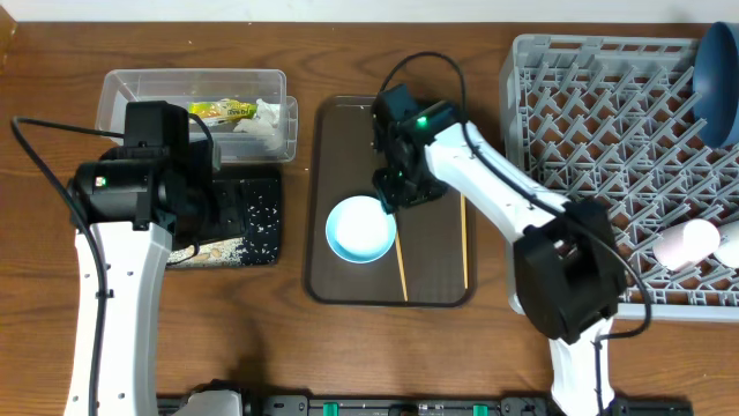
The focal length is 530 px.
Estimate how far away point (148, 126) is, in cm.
50.6
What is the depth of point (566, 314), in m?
0.509
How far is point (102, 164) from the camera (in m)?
0.450
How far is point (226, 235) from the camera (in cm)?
61.1
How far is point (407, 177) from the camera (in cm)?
75.7
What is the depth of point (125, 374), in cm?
39.5
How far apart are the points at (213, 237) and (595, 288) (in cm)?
41.6
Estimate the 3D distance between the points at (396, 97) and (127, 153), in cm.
35.3
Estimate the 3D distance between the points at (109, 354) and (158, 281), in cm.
7.5
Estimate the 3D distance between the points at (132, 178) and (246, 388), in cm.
38.9
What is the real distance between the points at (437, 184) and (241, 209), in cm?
31.5
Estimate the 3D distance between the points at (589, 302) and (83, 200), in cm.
46.7
